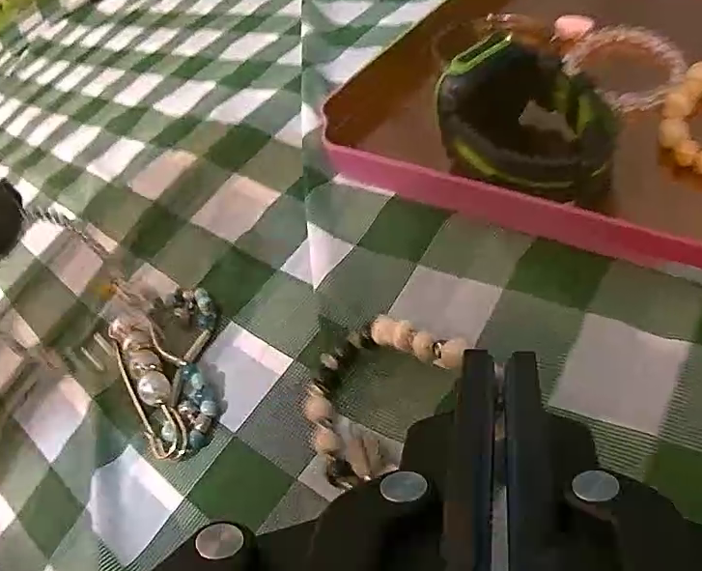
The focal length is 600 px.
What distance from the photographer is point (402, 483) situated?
8.2 cm

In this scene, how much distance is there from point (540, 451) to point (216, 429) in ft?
0.402

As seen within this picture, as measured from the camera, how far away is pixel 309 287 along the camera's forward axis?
0.209m

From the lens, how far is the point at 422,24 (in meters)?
0.282

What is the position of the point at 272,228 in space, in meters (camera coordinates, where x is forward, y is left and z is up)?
(0.236, 0.032, 0.022)

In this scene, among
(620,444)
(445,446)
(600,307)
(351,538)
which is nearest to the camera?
(351,538)

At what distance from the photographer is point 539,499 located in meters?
0.078

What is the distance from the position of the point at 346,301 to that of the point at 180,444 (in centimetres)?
7.4

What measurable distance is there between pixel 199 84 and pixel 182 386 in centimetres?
21.8

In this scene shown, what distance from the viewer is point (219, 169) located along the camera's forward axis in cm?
27.1

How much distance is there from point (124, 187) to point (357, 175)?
135 mm

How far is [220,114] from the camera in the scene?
1.008 feet

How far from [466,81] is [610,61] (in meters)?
0.096

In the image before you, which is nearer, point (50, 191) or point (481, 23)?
point (481, 23)

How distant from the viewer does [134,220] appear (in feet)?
0.880

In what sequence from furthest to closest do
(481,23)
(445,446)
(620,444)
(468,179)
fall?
1. (481,23)
2. (468,179)
3. (620,444)
4. (445,446)

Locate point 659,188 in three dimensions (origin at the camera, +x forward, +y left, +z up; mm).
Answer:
(188, -109, 33)

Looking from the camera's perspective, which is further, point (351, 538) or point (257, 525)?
point (257, 525)

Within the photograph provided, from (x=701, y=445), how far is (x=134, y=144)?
312mm

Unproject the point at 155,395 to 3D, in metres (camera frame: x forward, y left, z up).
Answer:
(0.189, 0.066, -0.037)

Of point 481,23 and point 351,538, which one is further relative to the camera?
point 481,23

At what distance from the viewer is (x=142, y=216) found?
267 mm

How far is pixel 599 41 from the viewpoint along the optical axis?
25.3 cm
